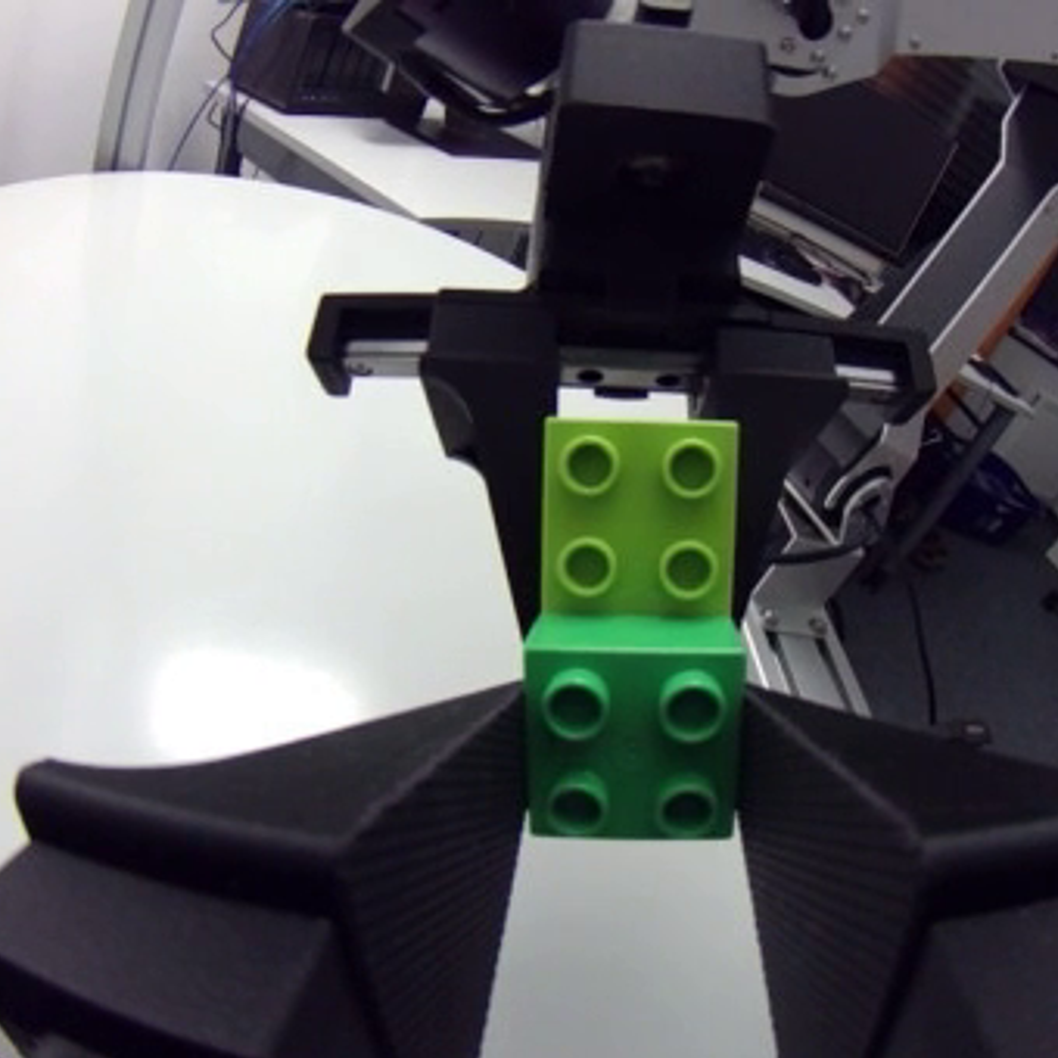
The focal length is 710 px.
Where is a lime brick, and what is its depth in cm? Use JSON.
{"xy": [636, 471], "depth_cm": 10.9}
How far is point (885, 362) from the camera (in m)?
0.178
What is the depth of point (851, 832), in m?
0.050
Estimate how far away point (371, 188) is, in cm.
88.0
